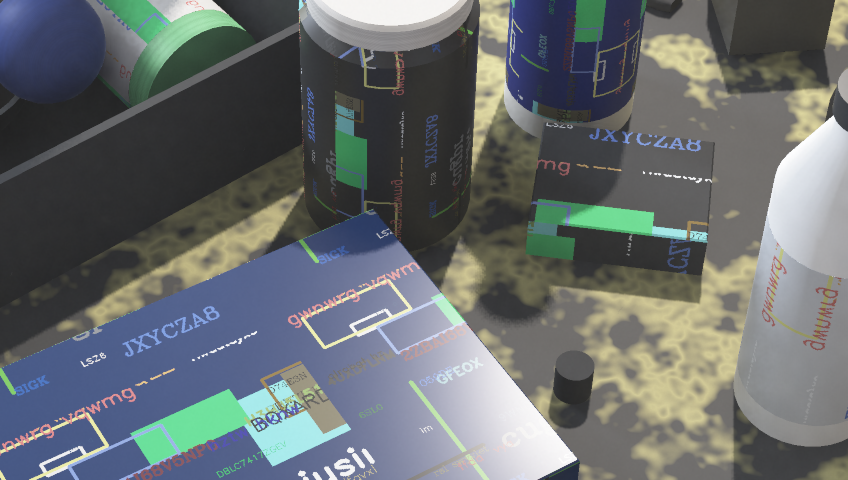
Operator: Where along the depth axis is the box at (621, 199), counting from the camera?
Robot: About 99.8 cm
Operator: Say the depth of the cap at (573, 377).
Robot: About 93.3 cm
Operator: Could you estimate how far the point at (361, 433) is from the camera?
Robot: About 84.8 cm
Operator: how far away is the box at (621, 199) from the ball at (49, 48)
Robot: About 27.6 cm
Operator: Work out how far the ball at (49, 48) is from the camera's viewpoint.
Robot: About 98.1 cm
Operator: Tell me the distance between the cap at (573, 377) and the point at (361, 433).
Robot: About 12.6 cm
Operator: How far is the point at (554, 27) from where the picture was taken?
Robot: About 100.4 cm
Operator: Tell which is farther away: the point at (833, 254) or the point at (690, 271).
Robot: The point at (690, 271)
